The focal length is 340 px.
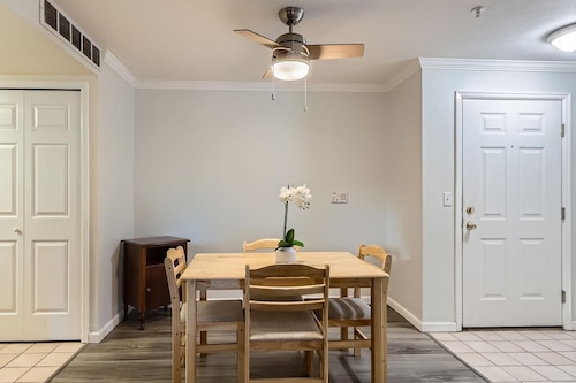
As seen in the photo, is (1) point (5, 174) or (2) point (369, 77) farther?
(2) point (369, 77)

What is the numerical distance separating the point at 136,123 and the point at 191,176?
0.83 meters

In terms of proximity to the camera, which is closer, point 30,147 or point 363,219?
point 30,147

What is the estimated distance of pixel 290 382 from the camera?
1837mm

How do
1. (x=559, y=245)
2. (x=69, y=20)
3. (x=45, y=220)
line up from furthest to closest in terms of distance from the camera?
1. (x=559, y=245)
2. (x=45, y=220)
3. (x=69, y=20)

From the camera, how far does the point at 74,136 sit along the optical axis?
264 cm

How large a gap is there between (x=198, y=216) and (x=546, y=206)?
3345mm

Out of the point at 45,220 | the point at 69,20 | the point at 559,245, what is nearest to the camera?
the point at 69,20

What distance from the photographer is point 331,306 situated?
2312mm

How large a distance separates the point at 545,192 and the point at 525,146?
454 mm

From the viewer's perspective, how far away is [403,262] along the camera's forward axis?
350 centimetres

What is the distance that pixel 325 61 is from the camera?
3.15 meters

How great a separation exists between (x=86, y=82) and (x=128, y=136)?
819mm

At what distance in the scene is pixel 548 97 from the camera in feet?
10.8

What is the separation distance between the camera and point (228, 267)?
2.15m

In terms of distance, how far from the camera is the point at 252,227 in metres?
3.73

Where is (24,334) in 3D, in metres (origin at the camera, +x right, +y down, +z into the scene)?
(-2.18, 1.18, 2.59)

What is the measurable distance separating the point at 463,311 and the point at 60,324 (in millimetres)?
3505

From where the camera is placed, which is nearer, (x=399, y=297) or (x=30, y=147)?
(x=30, y=147)

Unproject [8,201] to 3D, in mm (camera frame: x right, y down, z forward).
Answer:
(-2266, 84, 2556)

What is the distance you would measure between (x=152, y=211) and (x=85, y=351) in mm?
1504

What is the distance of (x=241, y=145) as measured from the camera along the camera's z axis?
3741 mm

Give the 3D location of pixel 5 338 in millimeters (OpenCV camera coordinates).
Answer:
(-2329, 1213, 2564)
